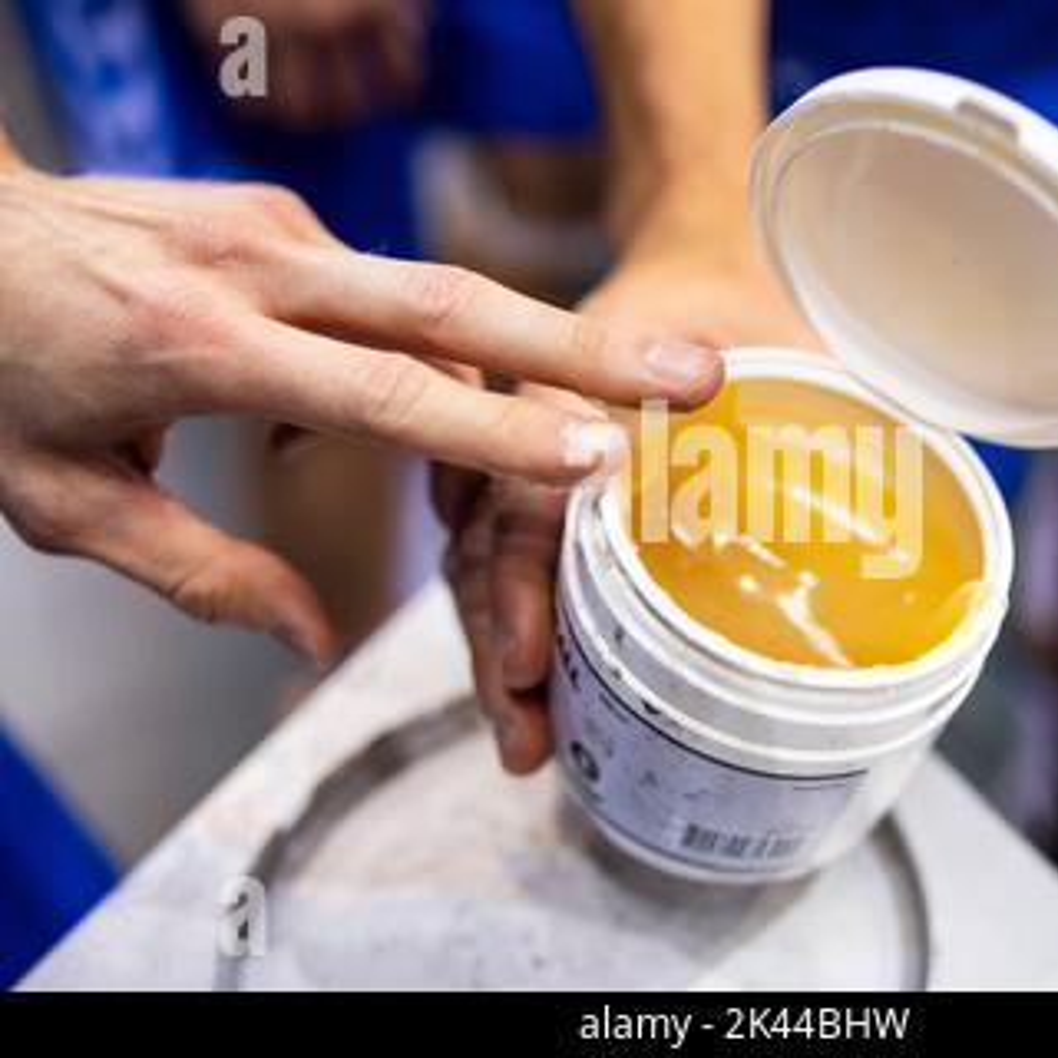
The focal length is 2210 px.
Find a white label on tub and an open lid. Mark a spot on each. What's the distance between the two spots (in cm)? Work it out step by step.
White label on tub: pixel (679, 781), depth: about 46.8 cm
Open lid: pixel (963, 256), depth: about 47.9 cm
Offset across the image: about 12.8 cm
Depth offset = 47.9 - 46.8 = 1.1 cm
Straight-line distance = sqrt(offset across the image^2 + depth offset^2) = sqrt(12.8^2 + 1.1^2) = 12.8 cm
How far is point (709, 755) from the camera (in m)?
0.459
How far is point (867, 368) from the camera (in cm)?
50.3
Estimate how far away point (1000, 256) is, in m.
0.471
